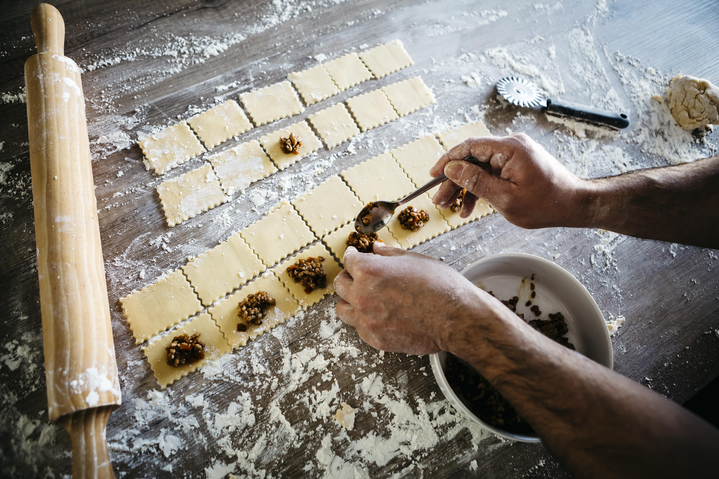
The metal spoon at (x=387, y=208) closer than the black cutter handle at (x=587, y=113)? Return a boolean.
true
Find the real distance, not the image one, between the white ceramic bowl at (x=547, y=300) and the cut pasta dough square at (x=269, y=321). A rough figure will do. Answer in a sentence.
The real-world distance between the white ceramic bowl at (x=547, y=300) and the cut pasta dough square at (x=269, y=321) is approximately 26 cm.
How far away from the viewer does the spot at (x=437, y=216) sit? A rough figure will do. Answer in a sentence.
The spot at (x=437, y=216) has a depth from the camera of 46 cm.
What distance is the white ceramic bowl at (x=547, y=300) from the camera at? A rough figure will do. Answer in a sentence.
The white ceramic bowl at (x=547, y=300) has a depth from the camera of 41 cm.
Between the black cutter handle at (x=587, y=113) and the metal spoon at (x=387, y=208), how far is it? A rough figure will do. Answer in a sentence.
The actual distance between the metal spoon at (x=387, y=208) and the black cutter handle at (x=587, y=113) is close to 26 cm.
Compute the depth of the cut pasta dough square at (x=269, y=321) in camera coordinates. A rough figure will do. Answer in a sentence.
The cut pasta dough square at (x=269, y=321) lies at roughly 41 cm from the camera.
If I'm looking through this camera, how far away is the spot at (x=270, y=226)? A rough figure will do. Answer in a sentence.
The z-distance from the camera to the spot at (x=270, y=226) is 44 cm.
